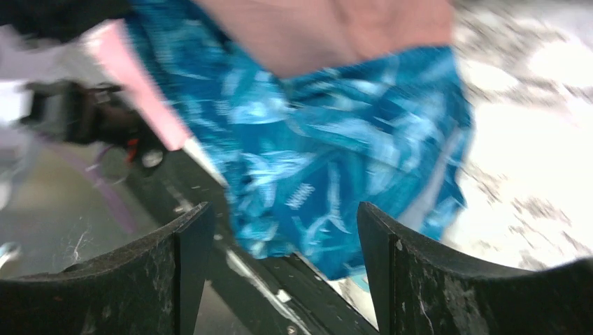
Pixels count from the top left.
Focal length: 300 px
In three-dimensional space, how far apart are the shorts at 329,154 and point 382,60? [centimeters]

11.3 centimeters

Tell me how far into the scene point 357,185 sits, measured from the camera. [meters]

0.253 meters

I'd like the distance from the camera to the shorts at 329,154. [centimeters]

25.6 centimeters

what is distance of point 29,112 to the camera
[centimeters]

38.4 centimeters

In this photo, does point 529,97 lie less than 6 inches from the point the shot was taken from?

no

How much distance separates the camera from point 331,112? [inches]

9.9 inches

